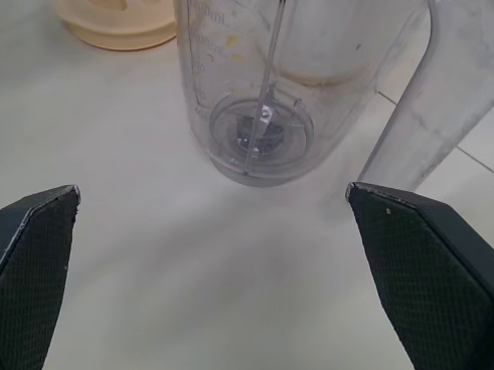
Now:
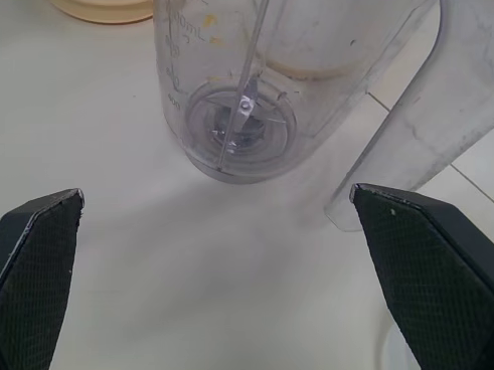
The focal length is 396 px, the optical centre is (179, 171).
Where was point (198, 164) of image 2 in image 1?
[225, 172]
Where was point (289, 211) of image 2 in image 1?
[314, 209]
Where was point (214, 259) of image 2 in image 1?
[248, 258]
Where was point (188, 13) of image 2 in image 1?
[209, 35]
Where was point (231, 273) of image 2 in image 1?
[265, 270]
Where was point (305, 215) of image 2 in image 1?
[330, 212]
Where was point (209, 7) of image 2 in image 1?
[228, 28]
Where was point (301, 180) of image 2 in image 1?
[323, 180]
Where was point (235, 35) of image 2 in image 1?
[253, 50]
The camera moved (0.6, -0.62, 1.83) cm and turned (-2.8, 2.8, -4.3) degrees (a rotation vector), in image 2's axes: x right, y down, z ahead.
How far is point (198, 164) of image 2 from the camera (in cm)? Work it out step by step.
In image 1: (225, 172)
Lens distortion: small
Without the rotation = (225, 172) rotated by (2.8, -2.8, 4.3) degrees = (206, 155)
Parallax in y = 155 - 164 = -9 px, too small to triangulate
Depth by eye ≈ 24.8 cm
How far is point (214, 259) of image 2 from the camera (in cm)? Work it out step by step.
In image 1: (248, 258)
Lens distortion: small
Without the rotation = (248, 258) rotated by (2.8, -2.8, 4.3) degrees = (222, 242)
Parallax in y = 242 - 259 = -17 px
Pixels from centre = 242 - 171 = 71 px
Depth = (focal length · move down - pixels from centre · move ahead) / parallax = (396 · (-0.62) - 71 · 1.83) / (-17) = (-245.52 - 129.93) / (-17) = -375.45 / (-17) = 22.1 cm
